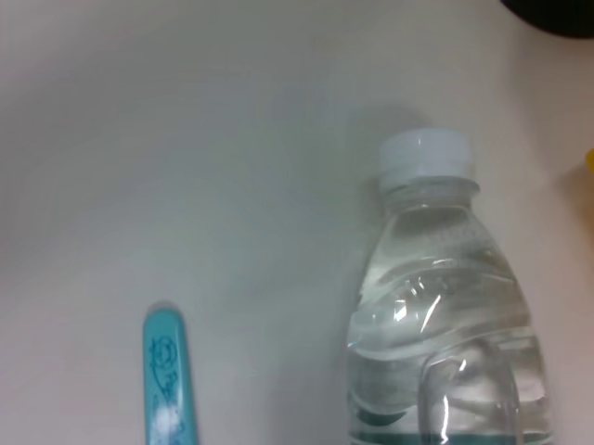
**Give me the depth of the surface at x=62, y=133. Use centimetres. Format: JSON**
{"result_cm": 22.9}

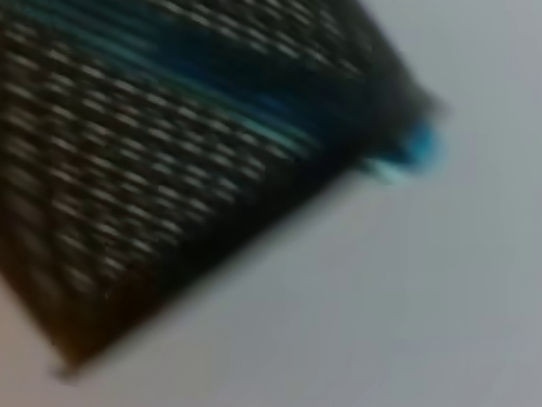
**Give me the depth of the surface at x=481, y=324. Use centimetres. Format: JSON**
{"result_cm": 37.7}

